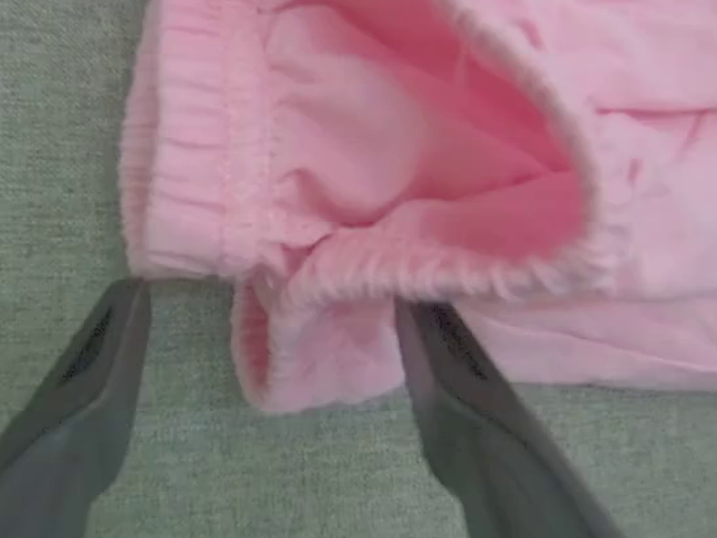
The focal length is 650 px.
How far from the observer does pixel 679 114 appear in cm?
16.9

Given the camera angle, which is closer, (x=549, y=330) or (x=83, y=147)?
(x=83, y=147)

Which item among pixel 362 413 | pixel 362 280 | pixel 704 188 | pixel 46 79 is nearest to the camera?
pixel 362 280

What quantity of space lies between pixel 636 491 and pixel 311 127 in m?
0.128

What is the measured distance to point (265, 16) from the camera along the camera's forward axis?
0.373ft

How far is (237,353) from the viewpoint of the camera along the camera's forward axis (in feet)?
0.400

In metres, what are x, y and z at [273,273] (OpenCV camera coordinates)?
(-0.014, 0.001, 0.103)

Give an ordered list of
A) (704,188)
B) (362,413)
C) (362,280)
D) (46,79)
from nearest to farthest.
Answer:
1. (362,280)
2. (46,79)
3. (362,413)
4. (704,188)

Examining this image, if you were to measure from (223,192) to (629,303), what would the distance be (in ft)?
0.318

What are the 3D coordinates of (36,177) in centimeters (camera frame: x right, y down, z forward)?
(-6.2, -1.8, 11.5)

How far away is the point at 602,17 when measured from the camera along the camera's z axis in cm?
15.8

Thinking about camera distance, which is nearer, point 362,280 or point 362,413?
point 362,280

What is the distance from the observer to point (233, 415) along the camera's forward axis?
12.7cm

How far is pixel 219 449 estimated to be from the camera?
0.125m

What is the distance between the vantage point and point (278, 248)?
104 mm

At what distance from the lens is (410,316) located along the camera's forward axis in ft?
0.340

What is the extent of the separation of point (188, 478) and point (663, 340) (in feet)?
0.374

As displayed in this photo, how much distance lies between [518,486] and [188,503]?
0.070 metres

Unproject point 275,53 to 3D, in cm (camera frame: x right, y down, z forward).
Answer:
(-1.5, -3.9, 11.2)

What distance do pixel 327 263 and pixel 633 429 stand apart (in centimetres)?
11.2

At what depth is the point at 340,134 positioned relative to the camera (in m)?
0.110

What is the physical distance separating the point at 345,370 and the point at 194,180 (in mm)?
48

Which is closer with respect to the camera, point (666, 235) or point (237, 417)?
point (237, 417)
